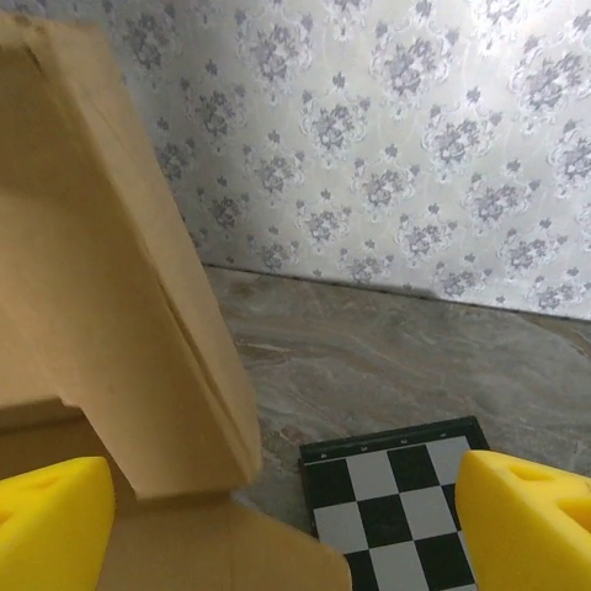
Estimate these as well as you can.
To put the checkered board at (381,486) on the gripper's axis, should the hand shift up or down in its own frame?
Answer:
It's down in the gripper's frame.
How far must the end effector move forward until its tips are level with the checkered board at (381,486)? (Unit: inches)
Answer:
Approximately 9.9in.
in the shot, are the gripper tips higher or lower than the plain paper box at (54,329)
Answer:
The gripper tips are lower in the shot.
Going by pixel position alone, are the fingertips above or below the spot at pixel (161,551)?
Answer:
In the photo, the fingertips are above the spot at pixel (161,551).
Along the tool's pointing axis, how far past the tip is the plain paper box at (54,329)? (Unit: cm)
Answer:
6.2cm forward.
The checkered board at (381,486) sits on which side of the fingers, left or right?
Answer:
Going by the photo, right.
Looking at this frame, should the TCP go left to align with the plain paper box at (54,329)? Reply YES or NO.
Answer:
YES.
